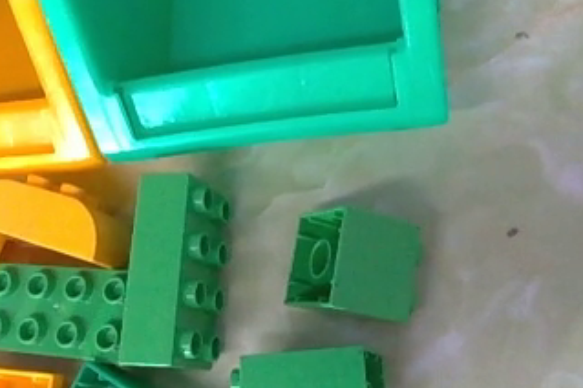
- To reach the green bin near [254, 97], does the green lego near [355, 262] need to go left or right, judging by the image?
[A] left
[B] right
- A
- With the green bin near [254, 97] as the fixed target, is the green lego near [355, 262] moved down or up in the image?
[A] down
[B] up
- B
- Is the green lego near [355, 262] less than 98 mm wide?
[A] Yes
[B] No
- A
